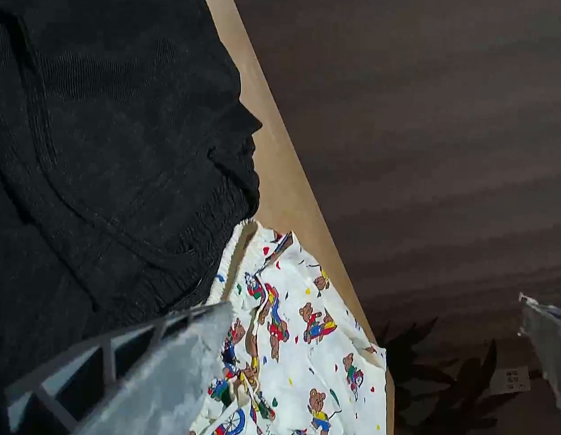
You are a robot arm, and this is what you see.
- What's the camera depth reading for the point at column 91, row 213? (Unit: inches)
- About 9.2 inches.
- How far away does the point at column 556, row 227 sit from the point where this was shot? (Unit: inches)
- About 45.0 inches.
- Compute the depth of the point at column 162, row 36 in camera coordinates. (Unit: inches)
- About 12.1 inches.
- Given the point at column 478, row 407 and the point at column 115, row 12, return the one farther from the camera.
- The point at column 478, row 407.
